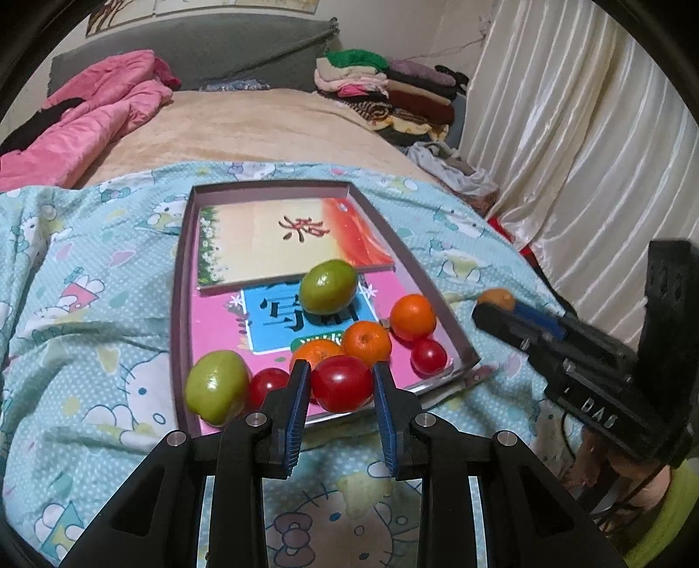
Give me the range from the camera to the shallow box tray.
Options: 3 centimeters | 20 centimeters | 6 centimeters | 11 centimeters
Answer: 20 centimeters
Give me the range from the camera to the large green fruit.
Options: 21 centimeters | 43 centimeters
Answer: 21 centimeters
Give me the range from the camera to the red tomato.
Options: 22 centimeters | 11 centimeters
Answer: 11 centimeters
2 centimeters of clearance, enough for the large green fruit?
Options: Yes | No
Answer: No
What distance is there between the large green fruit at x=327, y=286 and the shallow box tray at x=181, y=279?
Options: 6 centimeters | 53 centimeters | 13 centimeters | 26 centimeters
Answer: 13 centimeters
